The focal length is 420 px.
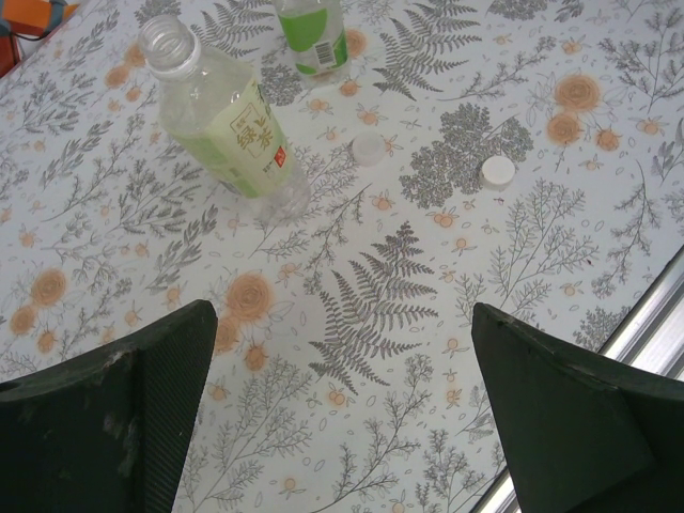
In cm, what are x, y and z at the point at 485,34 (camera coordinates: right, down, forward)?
(15.3, -23.0, 42.8)

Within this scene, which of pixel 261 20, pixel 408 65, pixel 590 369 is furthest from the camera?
pixel 261 20

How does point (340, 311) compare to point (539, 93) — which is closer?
point (340, 311)

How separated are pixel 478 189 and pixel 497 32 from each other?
0.583ft

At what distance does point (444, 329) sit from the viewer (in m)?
0.357

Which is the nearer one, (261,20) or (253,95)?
(253,95)

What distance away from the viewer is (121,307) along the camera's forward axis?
412 mm

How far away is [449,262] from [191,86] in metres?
0.249

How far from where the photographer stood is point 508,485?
318 mm

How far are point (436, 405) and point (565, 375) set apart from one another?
0.274 meters

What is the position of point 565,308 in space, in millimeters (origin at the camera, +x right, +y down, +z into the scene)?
(189, 42, 345)

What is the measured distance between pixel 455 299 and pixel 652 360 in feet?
0.512

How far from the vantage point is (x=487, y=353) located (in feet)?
0.435

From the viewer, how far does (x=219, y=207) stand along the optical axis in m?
0.424

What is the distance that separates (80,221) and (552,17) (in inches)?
21.15

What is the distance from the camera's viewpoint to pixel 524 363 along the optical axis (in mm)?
107

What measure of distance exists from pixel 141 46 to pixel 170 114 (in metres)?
0.040

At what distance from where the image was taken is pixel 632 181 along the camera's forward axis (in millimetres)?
364

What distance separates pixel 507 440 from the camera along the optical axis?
4.70 inches

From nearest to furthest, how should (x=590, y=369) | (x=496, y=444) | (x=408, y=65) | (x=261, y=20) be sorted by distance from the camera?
1. (x=590, y=369)
2. (x=496, y=444)
3. (x=408, y=65)
4. (x=261, y=20)

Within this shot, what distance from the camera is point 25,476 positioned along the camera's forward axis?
0.060 m

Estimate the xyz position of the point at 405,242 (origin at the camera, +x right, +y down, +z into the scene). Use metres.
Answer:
(0.062, -0.014, 0.383)

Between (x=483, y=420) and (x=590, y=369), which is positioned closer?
(x=590, y=369)
